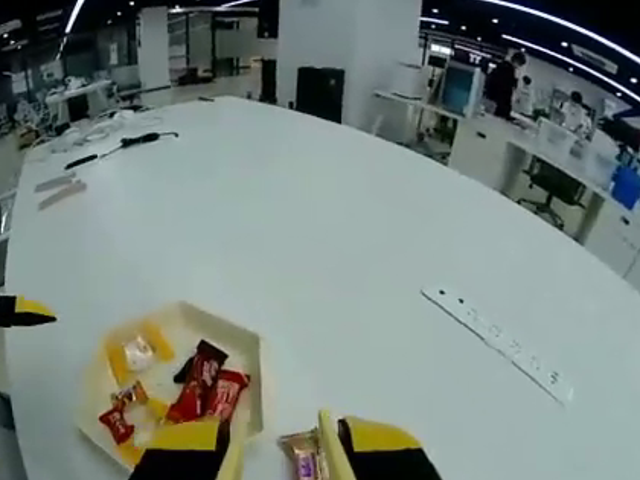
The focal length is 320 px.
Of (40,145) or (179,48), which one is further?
(179,48)

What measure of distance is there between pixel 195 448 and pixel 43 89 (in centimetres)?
676.8

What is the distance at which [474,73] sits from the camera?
1849 mm

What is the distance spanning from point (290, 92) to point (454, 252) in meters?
3.012

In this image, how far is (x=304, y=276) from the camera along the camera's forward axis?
472 mm

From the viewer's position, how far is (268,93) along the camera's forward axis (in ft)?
11.217

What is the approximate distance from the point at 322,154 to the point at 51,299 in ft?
2.554

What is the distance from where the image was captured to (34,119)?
136.08 inches

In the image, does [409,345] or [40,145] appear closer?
[409,345]

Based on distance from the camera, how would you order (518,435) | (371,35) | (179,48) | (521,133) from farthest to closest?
(179,48) > (371,35) > (521,133) > (518,435)

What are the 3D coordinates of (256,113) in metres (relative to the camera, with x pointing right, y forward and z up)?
(-0.270, 1.350, 0.576)

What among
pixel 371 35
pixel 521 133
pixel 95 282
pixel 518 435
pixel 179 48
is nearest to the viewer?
pixel 518 435

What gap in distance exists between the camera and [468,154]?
6.936 feet

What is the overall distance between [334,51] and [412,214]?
100.11 inches

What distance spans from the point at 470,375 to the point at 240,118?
4.117 ft

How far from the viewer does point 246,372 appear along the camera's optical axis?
317 mm

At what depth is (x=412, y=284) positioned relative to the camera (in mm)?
485

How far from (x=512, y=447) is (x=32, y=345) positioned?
24.94 inches

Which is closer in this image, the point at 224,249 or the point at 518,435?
the point at 518,435

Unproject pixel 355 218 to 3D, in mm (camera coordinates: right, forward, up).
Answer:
(71, 631, 43)

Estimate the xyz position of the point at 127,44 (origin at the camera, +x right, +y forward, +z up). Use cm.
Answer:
(-346.4, 447.4, 389.1)

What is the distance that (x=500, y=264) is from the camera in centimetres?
56.5

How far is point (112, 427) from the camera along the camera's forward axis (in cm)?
22.6
